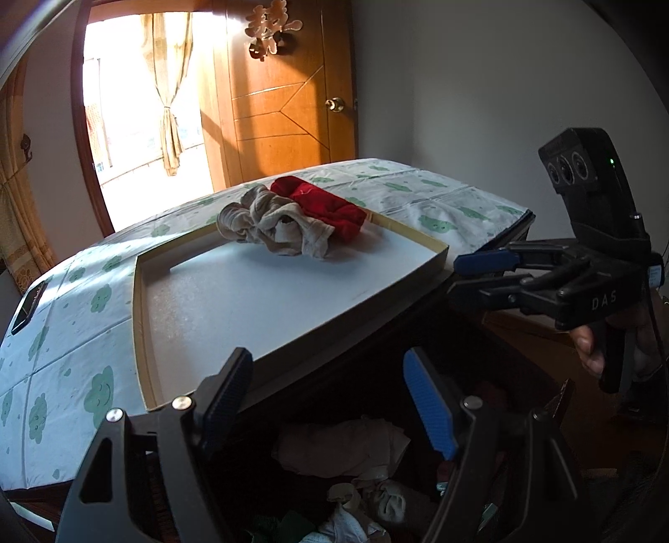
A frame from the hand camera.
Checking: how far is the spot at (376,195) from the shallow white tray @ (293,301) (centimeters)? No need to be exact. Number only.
30
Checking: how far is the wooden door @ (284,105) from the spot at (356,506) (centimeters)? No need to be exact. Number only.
118
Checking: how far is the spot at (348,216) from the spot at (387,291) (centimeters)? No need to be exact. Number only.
14
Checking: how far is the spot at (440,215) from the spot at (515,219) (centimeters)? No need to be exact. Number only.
17
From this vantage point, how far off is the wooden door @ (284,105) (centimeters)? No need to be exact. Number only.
84
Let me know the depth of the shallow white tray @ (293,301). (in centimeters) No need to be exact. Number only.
22
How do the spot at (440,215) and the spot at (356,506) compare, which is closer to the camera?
spot at (356,506)
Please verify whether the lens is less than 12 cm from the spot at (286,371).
no
